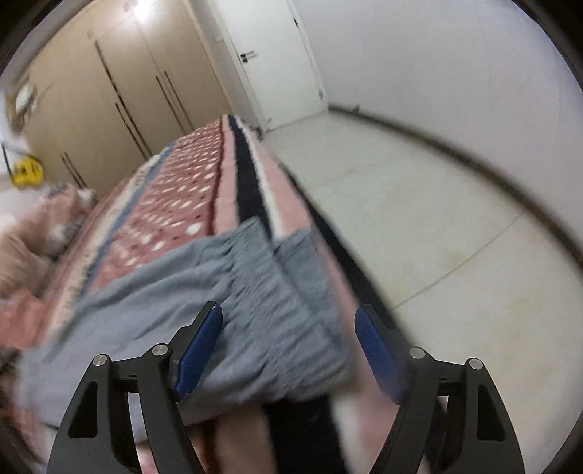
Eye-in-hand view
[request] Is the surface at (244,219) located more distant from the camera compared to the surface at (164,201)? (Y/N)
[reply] N
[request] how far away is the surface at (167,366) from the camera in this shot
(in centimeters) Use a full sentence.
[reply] The picture puts the surface at (167,366) at a depth of 6.1cm.
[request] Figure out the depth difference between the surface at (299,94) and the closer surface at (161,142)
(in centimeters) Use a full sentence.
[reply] Behind the surface at (161,142), at a greater camera distance, sits the surface at (299,94), by 56.4cm.
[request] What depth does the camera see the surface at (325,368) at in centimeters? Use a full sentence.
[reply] The depth at the surface at (325,368) is 8.7cm.
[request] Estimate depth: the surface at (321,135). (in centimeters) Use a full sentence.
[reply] The z-distance from the camera to the surface at (321,135) is 182.1cm.
